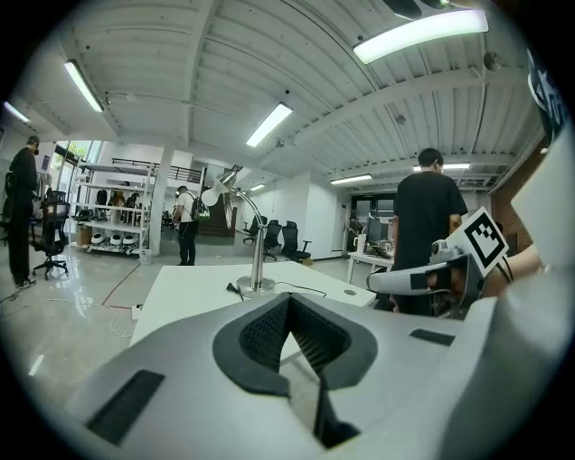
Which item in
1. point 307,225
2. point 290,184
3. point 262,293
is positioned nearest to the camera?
point 262,293

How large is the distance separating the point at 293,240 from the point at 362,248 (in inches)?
65.48

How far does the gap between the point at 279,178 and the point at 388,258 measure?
3.979 m

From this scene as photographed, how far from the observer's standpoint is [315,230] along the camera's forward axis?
12.767ft

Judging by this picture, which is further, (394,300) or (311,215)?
(311,215)

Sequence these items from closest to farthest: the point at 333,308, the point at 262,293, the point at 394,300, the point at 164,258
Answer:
the point at 333,308
the point at 394,300
the point at 262,293
the point at 164,258

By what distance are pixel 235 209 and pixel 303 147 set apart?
11.473 ft

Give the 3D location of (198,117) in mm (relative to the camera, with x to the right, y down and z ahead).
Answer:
(-1661, -2092, 1832)

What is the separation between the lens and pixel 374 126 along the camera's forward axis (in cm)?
172.6

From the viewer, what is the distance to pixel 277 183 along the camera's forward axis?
4.621m

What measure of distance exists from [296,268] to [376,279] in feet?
2.260

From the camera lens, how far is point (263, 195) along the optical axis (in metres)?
5.113

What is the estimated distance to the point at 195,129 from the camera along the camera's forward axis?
2171 millimetres

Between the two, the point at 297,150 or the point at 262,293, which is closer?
the point at 262,293

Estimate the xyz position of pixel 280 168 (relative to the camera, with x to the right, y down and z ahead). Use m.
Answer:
(-0.206, -1.877, 3.938)

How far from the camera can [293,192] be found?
4065mm

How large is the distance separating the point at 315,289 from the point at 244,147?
352.5cm

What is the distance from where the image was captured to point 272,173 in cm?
391.4

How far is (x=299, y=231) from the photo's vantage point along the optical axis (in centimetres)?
379.8

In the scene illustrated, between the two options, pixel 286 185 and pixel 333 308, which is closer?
pixel 333 308

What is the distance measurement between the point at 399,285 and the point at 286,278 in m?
0.554

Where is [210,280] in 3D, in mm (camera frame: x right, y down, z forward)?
(-310, 205, 489)

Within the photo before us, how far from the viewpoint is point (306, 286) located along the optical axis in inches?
22.40
